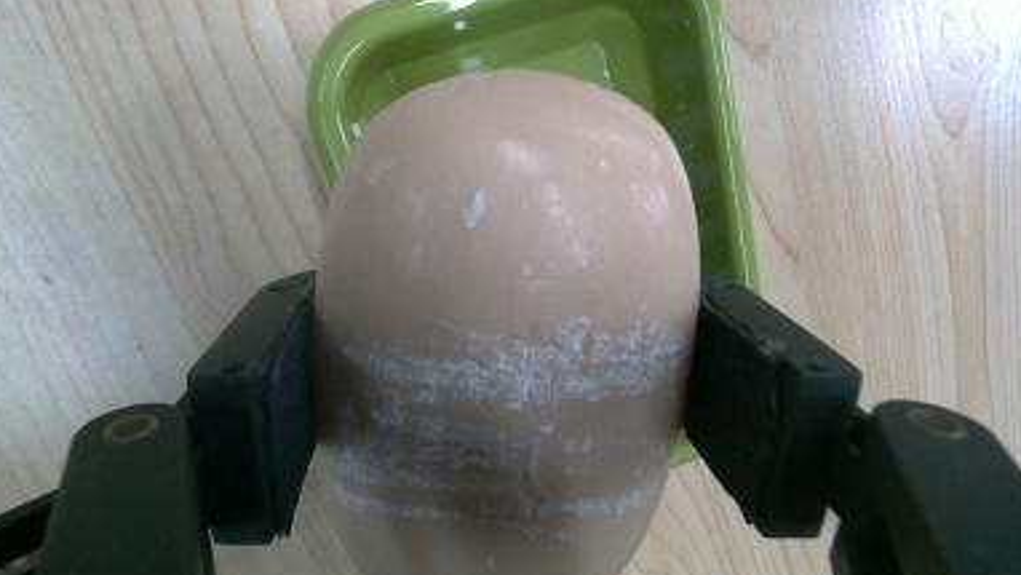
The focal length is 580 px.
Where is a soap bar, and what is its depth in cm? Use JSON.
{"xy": [501, 332], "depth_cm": 7.0}
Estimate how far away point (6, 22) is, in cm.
13.4
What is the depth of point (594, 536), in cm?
8.0
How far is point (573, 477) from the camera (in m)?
0.077
